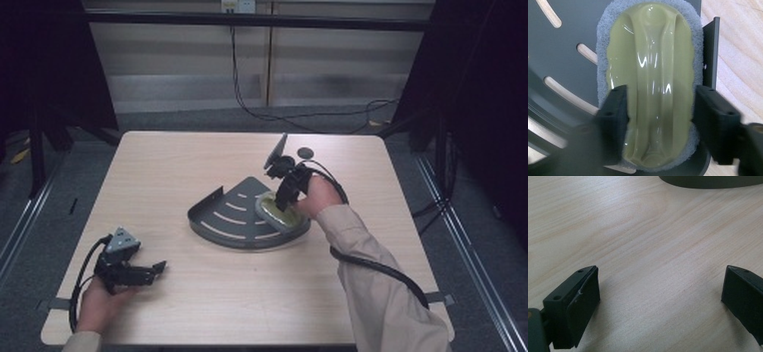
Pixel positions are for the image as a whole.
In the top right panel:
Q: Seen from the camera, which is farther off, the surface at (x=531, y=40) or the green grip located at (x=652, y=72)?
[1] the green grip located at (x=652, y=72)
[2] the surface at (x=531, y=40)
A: [2]
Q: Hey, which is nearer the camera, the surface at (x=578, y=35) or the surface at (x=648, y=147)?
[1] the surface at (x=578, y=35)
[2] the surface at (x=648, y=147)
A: [2]
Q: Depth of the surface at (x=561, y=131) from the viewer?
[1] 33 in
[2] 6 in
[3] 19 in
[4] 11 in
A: [2]
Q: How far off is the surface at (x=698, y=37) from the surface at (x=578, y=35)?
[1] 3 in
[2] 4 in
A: [2]
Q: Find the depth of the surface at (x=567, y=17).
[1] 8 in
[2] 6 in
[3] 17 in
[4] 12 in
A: [2]
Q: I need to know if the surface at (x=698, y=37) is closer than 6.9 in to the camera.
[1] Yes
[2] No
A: [1]
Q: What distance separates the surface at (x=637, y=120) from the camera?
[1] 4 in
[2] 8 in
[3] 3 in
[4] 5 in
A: [1]
